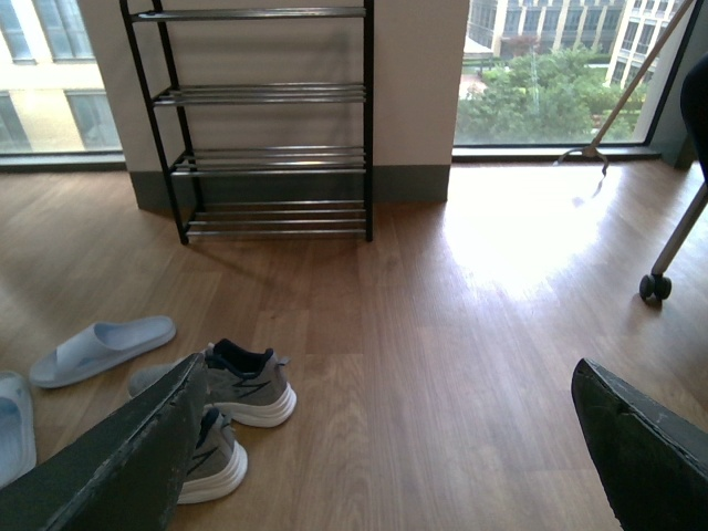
### Ignore everything else; how wide is the slide sandal @ (x=102, y=345)?
1: 0.05 meters 2: 0.09 meters
2

### Of the two, the slide sandal @ (x=102, y=345) and the sneaker @ (x=249, y=387), which is closest to the camera?
1: the sneaker 2: the slide sandal
1

### Let me check the distance from the slide sandal @ (x=102, y=345) to the sneaker @ (x=249, y=387).
1: 0.11 meters 2: 0.34 meters 3: 0.16 meters 4: 0.24 meters
2

